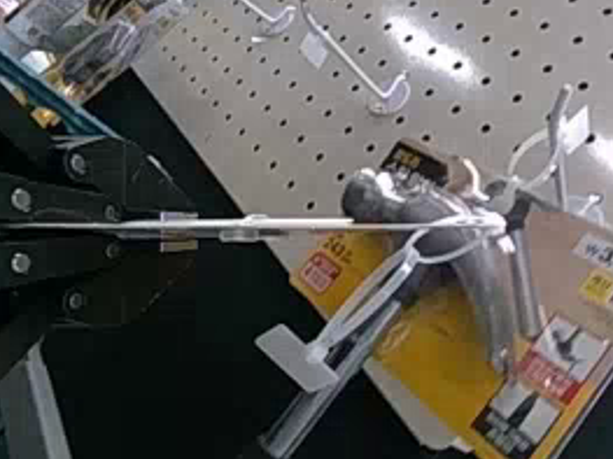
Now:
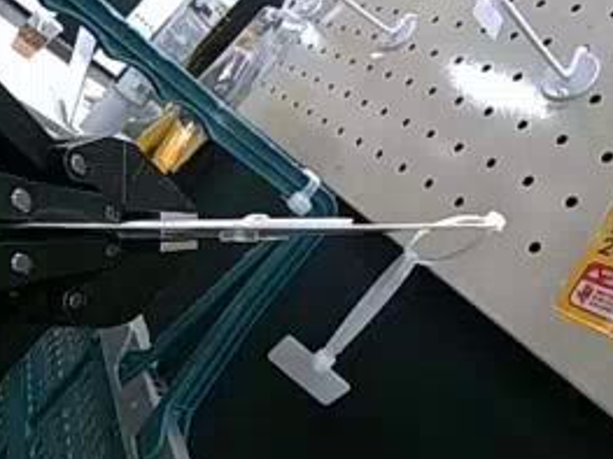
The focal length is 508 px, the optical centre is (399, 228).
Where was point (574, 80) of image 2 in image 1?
[390, 101]
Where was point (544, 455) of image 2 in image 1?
hidden
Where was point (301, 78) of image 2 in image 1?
[191, 43]
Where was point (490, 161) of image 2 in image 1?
[319, 156]
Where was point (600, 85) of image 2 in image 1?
[406, 109]
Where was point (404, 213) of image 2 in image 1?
[250, 187]
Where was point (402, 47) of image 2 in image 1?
[278, 37]
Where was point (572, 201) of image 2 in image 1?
hidden
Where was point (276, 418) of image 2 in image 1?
[127, 338]
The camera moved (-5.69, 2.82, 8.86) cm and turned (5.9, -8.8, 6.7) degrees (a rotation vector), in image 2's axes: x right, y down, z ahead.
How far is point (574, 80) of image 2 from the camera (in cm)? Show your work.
Match in image 1: (390, 101)
Lens distortion: small
With the camera's turn undone = (390, 101) rotated by (-5.9, 8.8, -6.7) degrees = (456, 152)
Disparity in x = 456 − 574 = -118 px
Pixels from centre = 456 − 399 = 57 px
Depth = (focal length × move right − pixels from centre × move ahead) ÷ disparity = (508 × (-5.69) − 57 × 8.86) ÷ (-118) = (-2890.52 − 505.02) ÷ (-118) = -3395.54 ÷ (-118) = 28.8 cm
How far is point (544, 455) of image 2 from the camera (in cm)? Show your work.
Match in image 1: hidden, so can't triangulate
Depth by eye ≈ 20.9 cm
